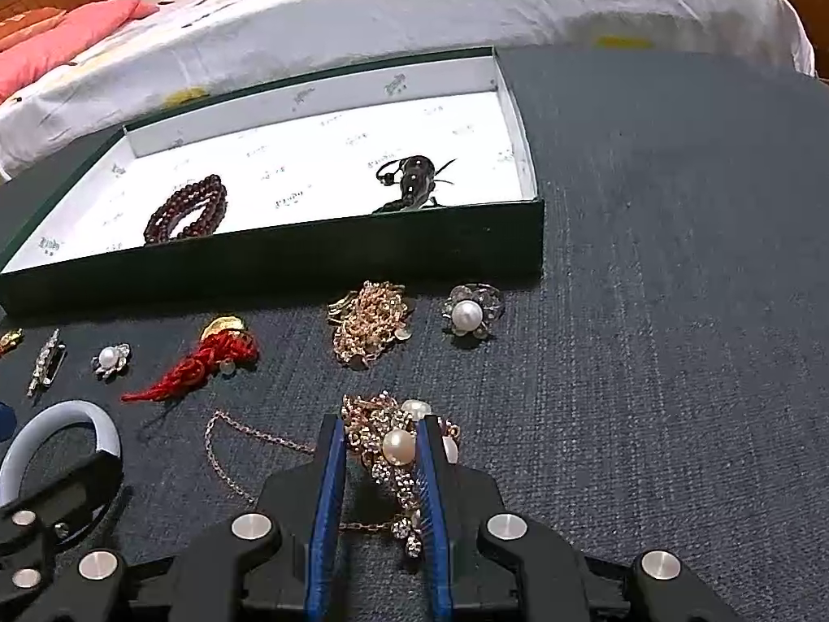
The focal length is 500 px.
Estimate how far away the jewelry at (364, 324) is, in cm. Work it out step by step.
Real size ≈ 3.2 cm
Edges: (333, 346), (403, 299)
Apparent size = √((403 - 333)² + (346 - 299)²) = 84 px
Depth = focal length · real size / apparent size = 500 · 3.2 / 84 = 19.0 cm
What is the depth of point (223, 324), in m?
0.209
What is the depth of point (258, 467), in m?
0.161
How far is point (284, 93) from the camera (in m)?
0.363
